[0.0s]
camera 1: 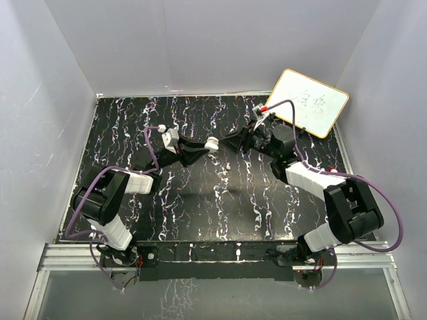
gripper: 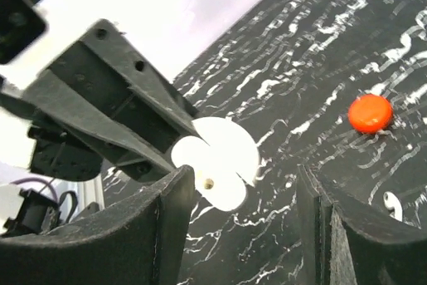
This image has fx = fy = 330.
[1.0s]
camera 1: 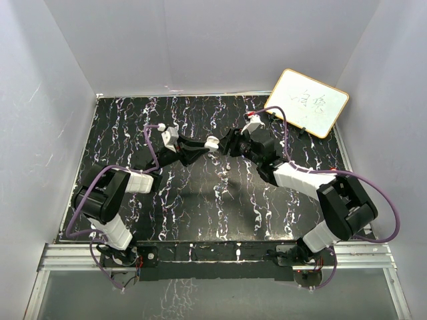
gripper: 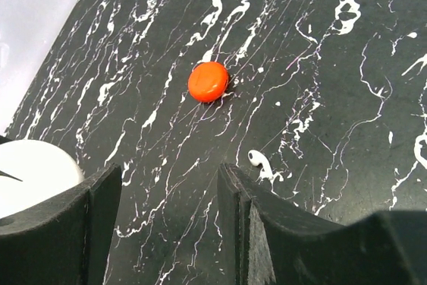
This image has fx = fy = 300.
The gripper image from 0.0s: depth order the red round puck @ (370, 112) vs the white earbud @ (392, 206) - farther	The red round puck.
